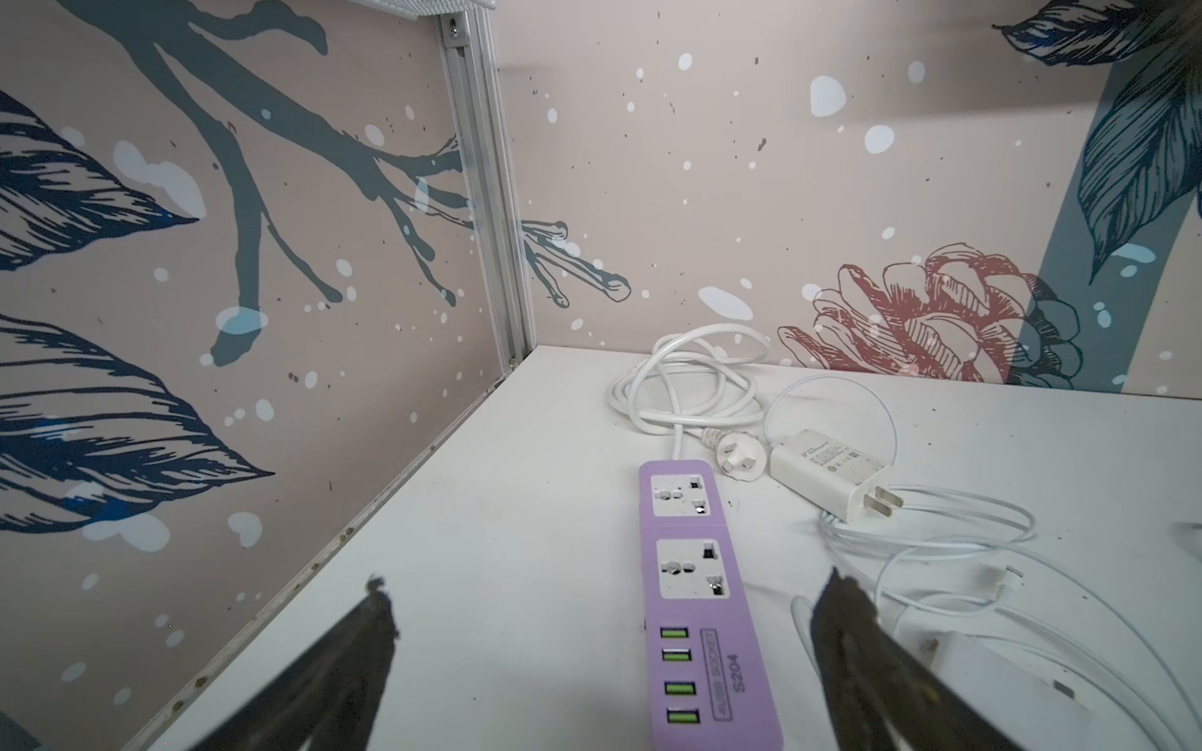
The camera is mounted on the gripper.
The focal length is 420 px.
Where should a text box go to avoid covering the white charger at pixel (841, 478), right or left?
left
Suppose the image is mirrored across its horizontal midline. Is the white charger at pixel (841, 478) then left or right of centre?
right
